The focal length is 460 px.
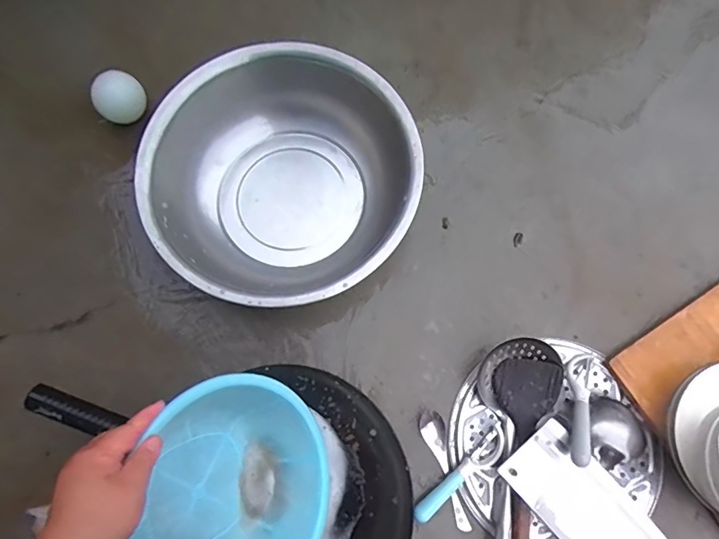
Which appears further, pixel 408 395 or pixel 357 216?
pixel 357 216

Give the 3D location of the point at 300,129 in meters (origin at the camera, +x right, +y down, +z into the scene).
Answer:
(-0.095, -0.226, 0.746)

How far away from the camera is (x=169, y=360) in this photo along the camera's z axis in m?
0.685

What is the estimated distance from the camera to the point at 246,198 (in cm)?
73.4

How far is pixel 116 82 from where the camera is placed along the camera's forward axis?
70.2 centimetres

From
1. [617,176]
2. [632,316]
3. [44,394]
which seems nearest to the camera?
[44,394]

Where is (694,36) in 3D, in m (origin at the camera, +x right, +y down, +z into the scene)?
(0.576, -0.402, 0.793)

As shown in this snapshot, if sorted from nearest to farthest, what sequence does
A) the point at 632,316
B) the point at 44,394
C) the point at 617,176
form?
1. the point at 44,394
2. the point at 632,316
3. the point at 617,176

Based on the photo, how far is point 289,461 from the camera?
0.625 meters

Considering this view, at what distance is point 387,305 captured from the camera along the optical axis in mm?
698

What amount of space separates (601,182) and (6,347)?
37.25 inches

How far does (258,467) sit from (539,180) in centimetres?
61.3

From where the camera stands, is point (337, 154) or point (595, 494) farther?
point (337, 154)

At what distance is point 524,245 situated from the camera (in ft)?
2.345

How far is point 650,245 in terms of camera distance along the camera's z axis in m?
0.715

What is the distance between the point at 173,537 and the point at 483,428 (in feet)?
1.362

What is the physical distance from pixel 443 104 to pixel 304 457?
593 mm

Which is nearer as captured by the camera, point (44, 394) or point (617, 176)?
point (44, 394)

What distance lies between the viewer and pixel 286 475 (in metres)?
0.622

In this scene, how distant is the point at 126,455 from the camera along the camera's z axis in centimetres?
42.5

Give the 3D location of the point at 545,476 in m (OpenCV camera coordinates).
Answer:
(0.241, 0.268, 0.597)

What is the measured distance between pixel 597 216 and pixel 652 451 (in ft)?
1.144

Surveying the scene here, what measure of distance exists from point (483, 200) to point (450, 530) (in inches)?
19.11
